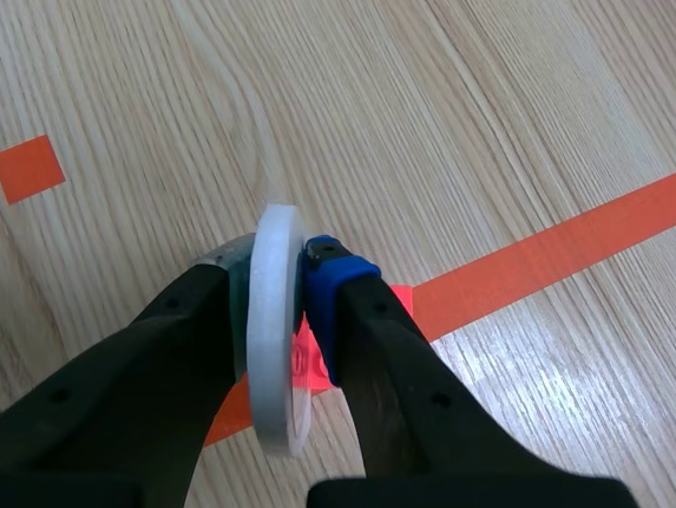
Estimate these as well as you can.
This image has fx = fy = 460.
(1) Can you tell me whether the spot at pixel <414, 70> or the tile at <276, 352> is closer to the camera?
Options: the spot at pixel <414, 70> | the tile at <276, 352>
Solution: the tile at <276, 352>
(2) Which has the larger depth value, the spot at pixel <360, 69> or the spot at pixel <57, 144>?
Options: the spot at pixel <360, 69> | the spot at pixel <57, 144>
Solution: the spot at pixel <360, 69>
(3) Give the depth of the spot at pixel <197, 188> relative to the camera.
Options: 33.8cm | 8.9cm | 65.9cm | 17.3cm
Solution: 17.3cm
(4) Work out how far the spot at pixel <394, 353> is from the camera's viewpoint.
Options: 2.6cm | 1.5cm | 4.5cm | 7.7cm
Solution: 7.7cm
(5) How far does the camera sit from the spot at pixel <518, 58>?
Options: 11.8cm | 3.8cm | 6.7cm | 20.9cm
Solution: 20.9cm
